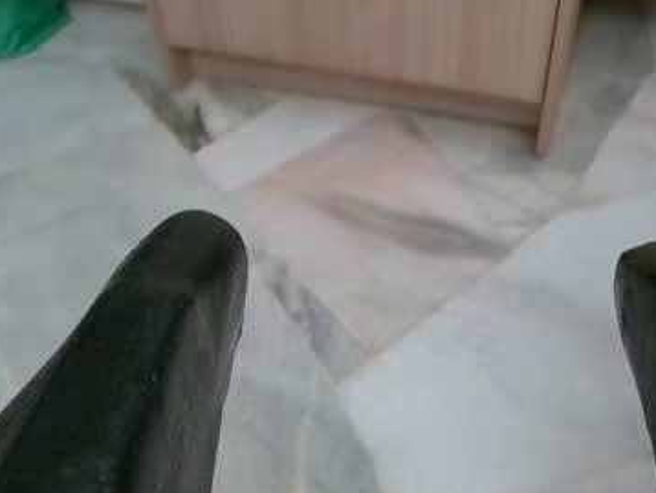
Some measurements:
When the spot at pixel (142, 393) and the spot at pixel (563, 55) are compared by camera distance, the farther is the spot at pixel (563, 55).
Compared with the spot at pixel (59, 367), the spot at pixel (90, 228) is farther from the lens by 87.5 cm.
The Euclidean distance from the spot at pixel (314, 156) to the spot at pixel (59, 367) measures 94.3 cm.
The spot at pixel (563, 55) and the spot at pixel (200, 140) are 49.6 cm apart.
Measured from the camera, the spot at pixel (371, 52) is 94.4 cm away.
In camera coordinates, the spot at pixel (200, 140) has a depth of 103.7 cm.
